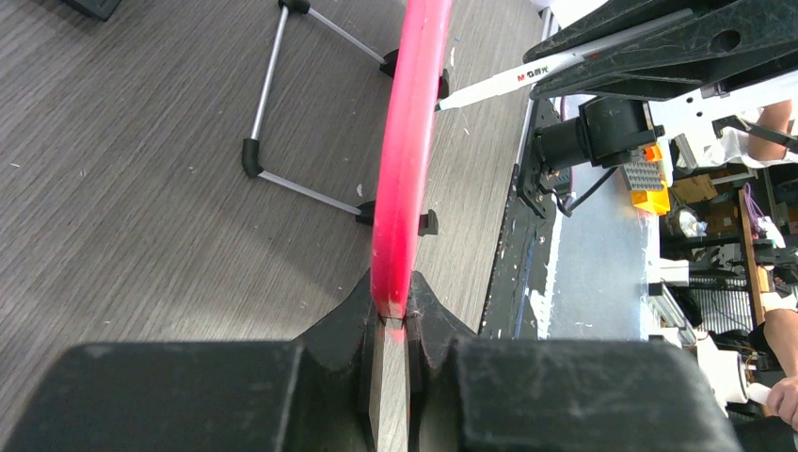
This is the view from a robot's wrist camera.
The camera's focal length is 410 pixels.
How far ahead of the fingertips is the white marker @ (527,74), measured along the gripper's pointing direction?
10.2 cm or so.
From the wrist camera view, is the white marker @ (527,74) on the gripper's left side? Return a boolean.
false
